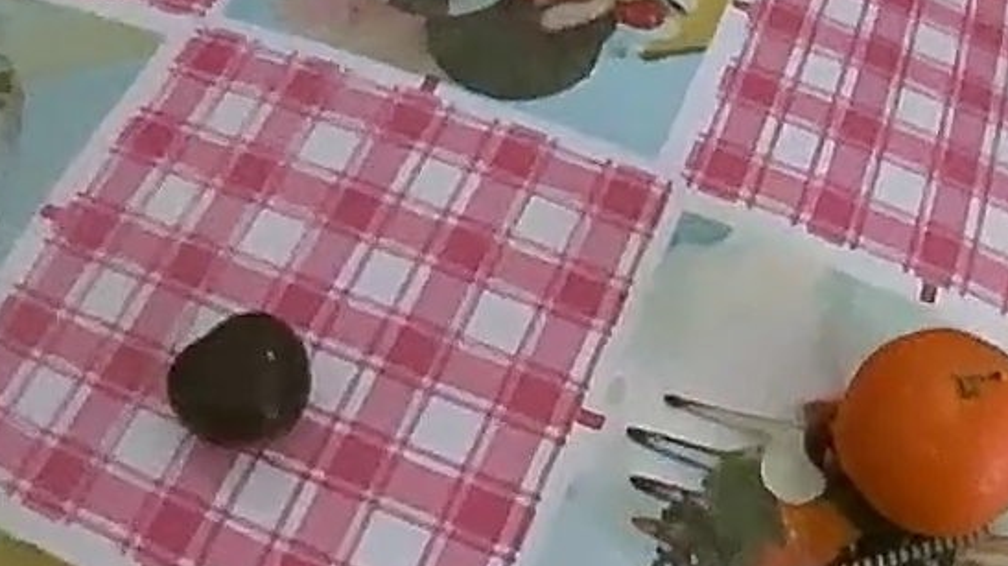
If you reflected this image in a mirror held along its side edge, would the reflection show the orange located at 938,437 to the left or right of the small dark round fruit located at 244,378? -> Left
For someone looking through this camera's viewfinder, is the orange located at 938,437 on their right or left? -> Right
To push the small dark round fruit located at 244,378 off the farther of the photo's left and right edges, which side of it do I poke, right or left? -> Left
